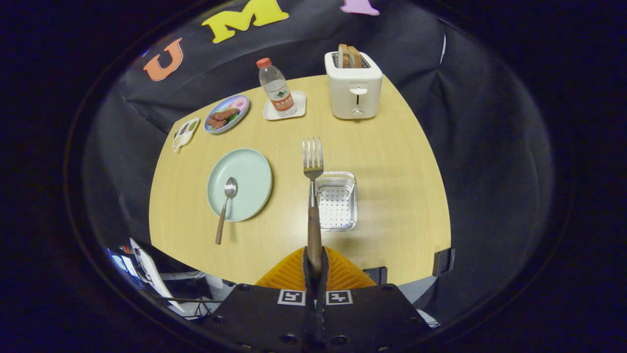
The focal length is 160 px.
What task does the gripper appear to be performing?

Holding or moving a fork

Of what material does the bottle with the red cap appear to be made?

Clear plastic

Depth to the pale green plate located at column 252, row 171, please. (Unit: cm)

37.5

How far are the pale green plate located at column 252, row 171 and the tabletop located at column 392, row 162 from each other? (Unit: cm)

34.2

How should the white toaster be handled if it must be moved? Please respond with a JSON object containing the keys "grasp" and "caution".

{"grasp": "Hold the outer sides of the body and keep it upright", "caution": "Ensure that it is unplugged and cool, and avoid the top slots"}

